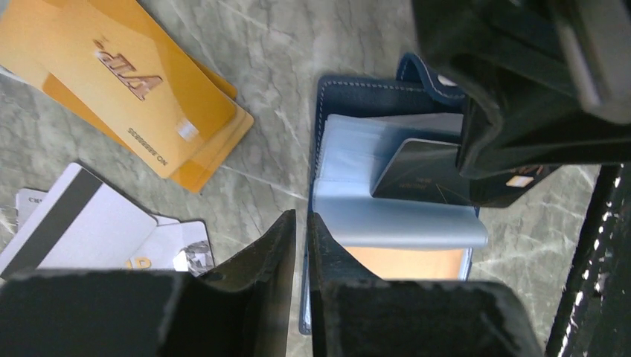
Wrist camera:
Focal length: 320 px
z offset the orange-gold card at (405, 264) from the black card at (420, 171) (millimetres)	26
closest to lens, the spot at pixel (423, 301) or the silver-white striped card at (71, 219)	spot at pixel (423, 301)
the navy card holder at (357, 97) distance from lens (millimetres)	169
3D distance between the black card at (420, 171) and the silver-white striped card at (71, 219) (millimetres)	191
